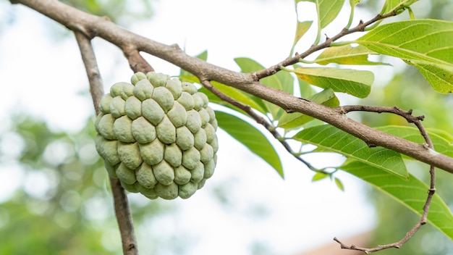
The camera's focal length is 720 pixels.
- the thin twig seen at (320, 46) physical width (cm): 0.3
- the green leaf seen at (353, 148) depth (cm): 46.0
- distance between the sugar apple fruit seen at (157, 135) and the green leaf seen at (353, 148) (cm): 12.5
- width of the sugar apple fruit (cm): 8.2
